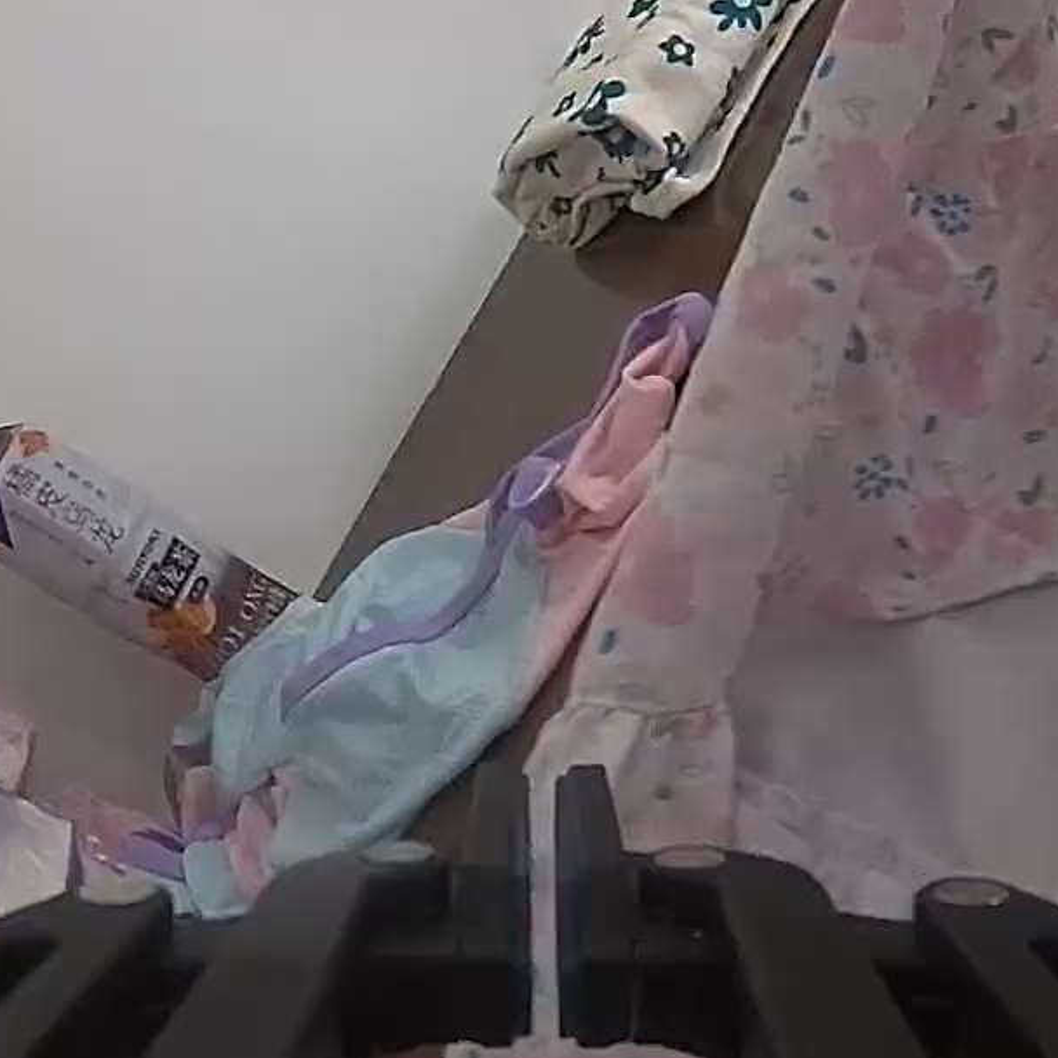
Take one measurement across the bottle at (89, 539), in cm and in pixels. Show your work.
Actual size ≈ 6.2 cm
Edge pixels: (55, 594), (126, 482)
Apparent size = √((126 - 55)² + (594 - 482)²) = 133 px
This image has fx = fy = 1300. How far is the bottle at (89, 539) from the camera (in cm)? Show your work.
Depth = focal length × actual size / apparent size = 1300 × 6.2 / 133 = 60.6 cm
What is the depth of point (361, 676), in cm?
43.9
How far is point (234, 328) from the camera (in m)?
0.665
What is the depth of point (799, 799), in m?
0.252
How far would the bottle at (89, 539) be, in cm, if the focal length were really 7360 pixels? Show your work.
Depth = focal length × actual size / apparent size = 7360 × 6.2 / 133 = 343.1 cm
